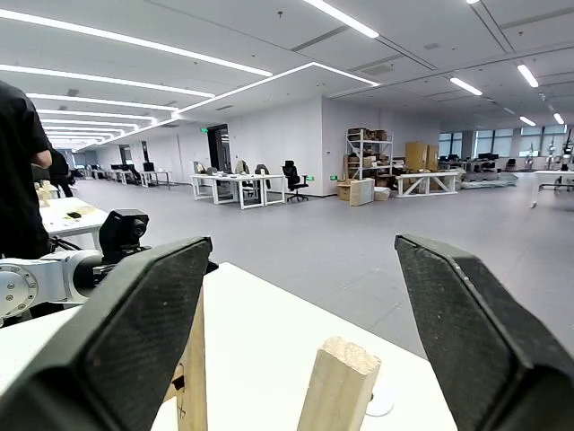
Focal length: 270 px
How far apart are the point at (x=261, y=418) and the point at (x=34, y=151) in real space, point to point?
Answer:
52.8 inches or so.
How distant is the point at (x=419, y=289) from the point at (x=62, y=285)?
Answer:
Estimated: 14.9 inches.
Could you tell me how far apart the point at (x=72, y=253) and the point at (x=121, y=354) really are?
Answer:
That's roughly 13.2 inches.
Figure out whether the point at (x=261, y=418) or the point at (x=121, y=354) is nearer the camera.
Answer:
Should be the point at (x=121, y=354).
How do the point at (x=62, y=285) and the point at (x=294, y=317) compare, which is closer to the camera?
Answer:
The point at (x=62, y=285) is closest.
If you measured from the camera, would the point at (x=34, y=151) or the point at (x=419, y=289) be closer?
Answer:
The point at (x=419, y=289) is the nearer one.
